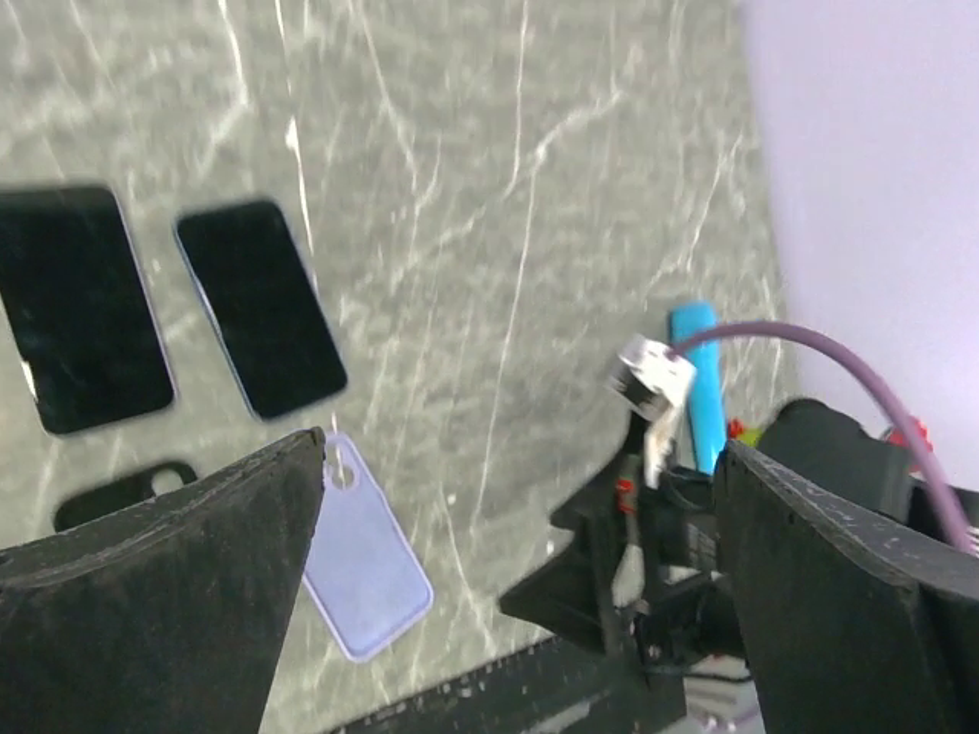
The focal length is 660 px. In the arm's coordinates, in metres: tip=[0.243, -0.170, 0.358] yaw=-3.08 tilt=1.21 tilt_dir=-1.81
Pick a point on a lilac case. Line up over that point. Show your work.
Lilac case: at (364, 577)
Where the gripper would land: (198, 486)
Offset right in the picture ≈ 0.116 m
Offset up in the picture ≈ -0.060 m
Picture right, in the arm's axes = (cos(yaw), sin(yaw)) = (cos(-3.08), sin(-3.08)) = (-0.998, -0.062)
Picture up, in the arm's axes = (-sin(yaw), cos(yaw)) = (0.062, -0.998)
Move = offset right · picture right + offset up · picture up = 0.116 · (-0.998, -0.062) + (-0.060) · (0.062, -0.998) = (-0.119, 0.053) m
Goal = tip + move = (0.243, -0.170) + (-0.119, 0.053) = (0.124, -0.117) m
Distance to move = √((-0.119)² + 0.053²) = 0.130 m
Lined up before the move (within 0.02 m)? 0.130 ≥ 0.02, so no
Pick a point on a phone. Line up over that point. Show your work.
Phone: at (234, 237)
Where the gripper would land: (198, 486)
Offset right in the picture ≈ 0.002 m
Offset up in the picture ≈ 0.167 m
Picture right, in the arm's axes = (cos(yaw), sin(yaw)) = (cos(-3.08), sin(-3.08)) = (-0.998, -0.062)
Picture up, in the arm's axes = (-sin(yaw), cos(yaw)) = (0.062, -0.998)
Move = offset right · picture right + offset up · picture up = 0.002 · (-0.998, -0.062) + 0.167 · (0.062, -0.998) = (0.008, -0.167) m
Goal = tip + move = (0.243, -0.170) + (0.008, -0.167) = (0.251, -0.337) m
Distance to move = √(0.008² + (-0.167)²) = 0.167 m
Lined up before the move (within 0.02 m)? 0.167 ≥ 0.02, so no
